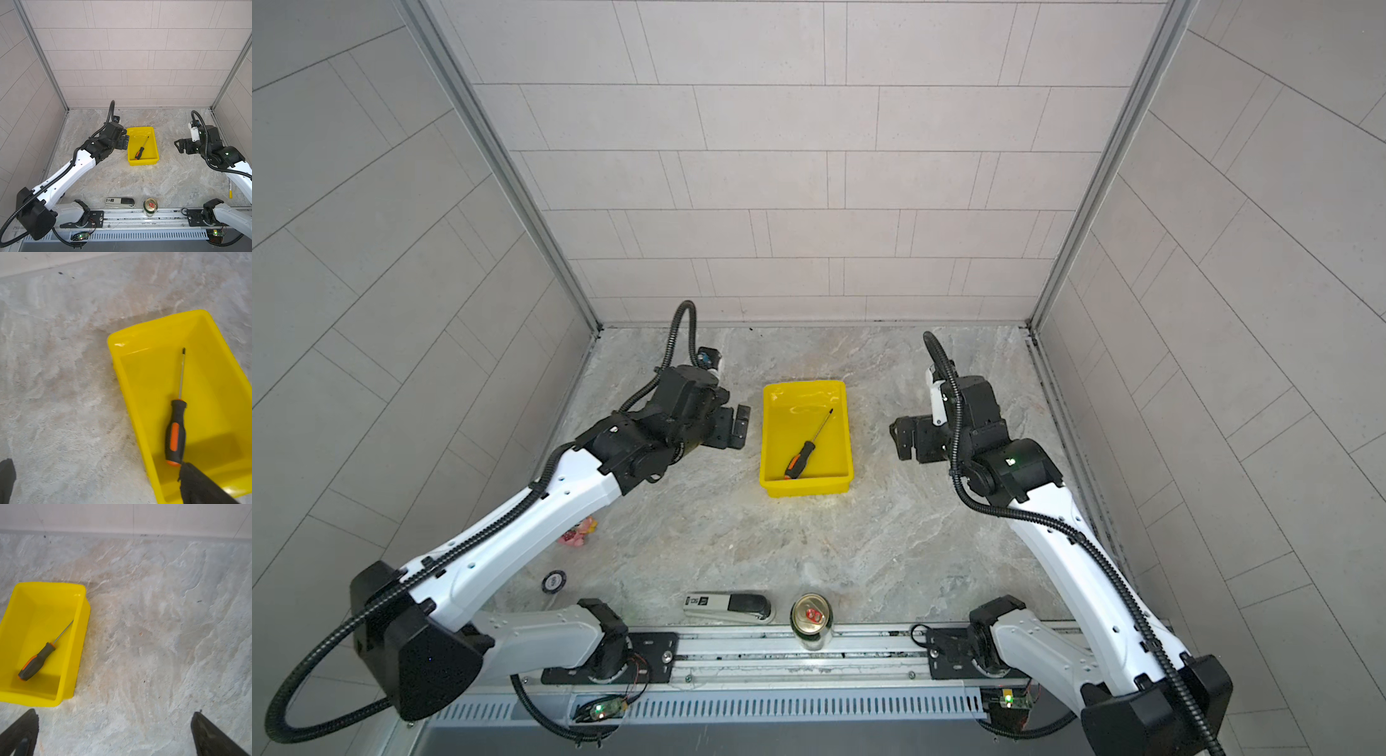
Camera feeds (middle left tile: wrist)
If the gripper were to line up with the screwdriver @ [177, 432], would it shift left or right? I'd say right.
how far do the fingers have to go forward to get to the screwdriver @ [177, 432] About 13.8 centimeters, forward only.
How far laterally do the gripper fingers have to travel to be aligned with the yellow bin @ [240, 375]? Roughly 21.4 centimeters right.
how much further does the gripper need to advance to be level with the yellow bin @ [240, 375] Around 16.5 centimeters to go.
